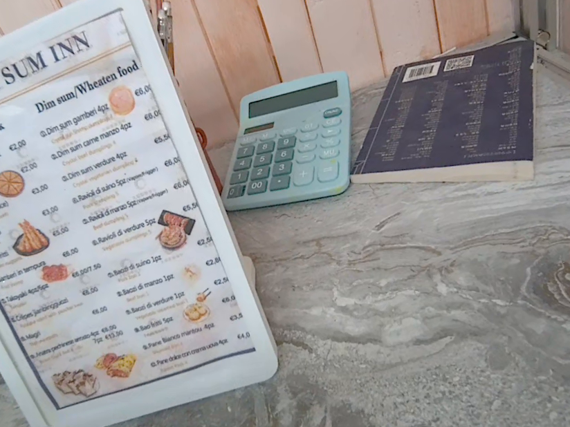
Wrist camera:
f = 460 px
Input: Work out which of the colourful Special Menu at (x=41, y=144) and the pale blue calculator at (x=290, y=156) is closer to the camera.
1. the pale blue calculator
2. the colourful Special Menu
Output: 2. the colourful Special Menu
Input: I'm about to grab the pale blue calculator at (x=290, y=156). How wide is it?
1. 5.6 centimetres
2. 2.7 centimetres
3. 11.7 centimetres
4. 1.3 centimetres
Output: 3. 11.7 centimetres
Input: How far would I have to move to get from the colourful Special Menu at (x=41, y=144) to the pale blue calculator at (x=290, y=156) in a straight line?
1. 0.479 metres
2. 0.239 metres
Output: 2. 0.239 metres
